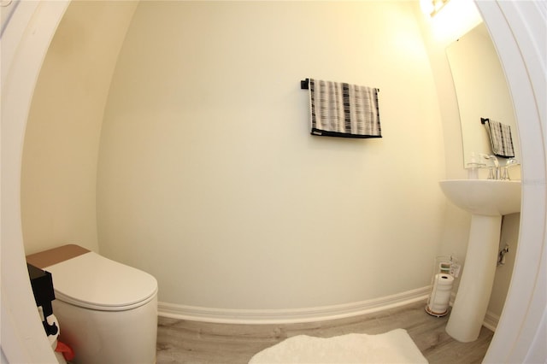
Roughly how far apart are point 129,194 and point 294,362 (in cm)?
141

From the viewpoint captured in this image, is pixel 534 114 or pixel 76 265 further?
pixel 76 265

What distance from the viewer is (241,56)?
1.32 m

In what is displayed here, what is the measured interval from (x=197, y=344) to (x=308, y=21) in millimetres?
2173

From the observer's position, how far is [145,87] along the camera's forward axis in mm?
1321

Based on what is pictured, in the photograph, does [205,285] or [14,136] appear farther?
[205,285]

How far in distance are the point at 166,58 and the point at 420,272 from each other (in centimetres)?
246

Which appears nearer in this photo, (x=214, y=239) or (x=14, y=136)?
(x=14, y=136)

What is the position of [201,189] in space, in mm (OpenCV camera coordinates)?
(-480, 48, 1308)

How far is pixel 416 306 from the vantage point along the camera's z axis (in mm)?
1485

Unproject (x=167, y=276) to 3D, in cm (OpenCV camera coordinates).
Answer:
(-71, 64, 133)

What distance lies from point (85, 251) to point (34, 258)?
0.62ft

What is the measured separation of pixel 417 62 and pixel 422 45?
6.7 inches

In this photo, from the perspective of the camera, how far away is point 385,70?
1479 mm

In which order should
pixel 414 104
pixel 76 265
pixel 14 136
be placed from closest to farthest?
1. pixel 14 136
2. pixel 76 265
3. pixel 414 104

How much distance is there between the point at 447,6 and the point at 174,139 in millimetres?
2177

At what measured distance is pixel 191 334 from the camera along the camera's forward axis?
3.92ft

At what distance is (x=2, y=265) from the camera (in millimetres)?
438

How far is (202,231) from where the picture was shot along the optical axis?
1.31 m

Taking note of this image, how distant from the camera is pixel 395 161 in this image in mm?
1495

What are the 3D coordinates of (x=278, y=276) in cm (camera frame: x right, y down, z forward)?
(3, 64, 134)

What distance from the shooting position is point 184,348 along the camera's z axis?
110cm

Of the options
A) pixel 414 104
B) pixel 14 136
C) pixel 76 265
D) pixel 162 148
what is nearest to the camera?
pixel 14 136
